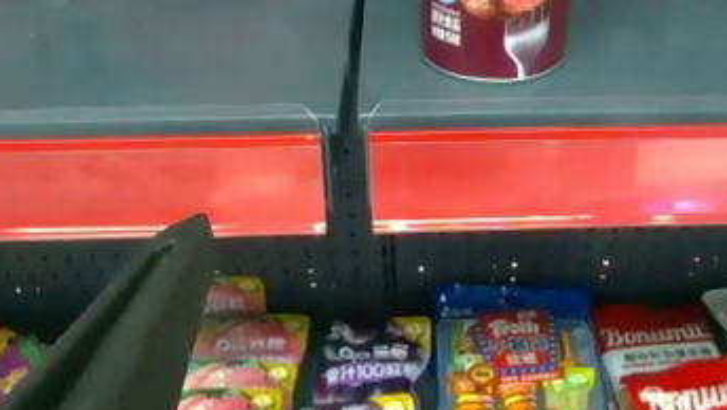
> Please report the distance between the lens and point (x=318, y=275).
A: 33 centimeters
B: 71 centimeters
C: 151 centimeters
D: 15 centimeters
B: 71 centimeters
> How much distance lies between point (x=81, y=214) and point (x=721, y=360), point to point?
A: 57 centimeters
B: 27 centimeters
A: 57 centimeters
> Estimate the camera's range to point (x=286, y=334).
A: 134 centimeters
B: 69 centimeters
B: 69 centimeters
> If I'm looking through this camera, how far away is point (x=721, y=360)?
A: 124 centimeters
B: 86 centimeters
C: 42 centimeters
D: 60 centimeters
D: 60 centimeters
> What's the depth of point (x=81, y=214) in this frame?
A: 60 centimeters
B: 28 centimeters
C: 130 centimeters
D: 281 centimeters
B: 28 centimeters
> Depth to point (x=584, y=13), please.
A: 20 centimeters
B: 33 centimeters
B: 33 centimeters
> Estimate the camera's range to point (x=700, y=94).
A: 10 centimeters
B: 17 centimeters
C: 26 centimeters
C: 26 centimeters
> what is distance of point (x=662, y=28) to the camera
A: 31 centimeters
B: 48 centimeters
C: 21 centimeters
A: 31 centimeters
